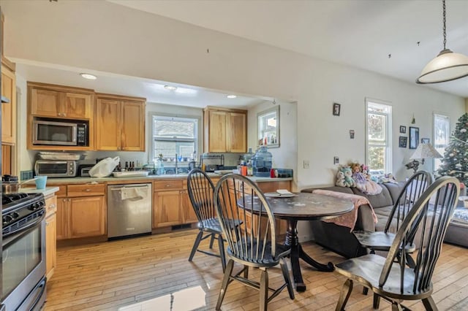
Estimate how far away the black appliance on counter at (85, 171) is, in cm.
347.3
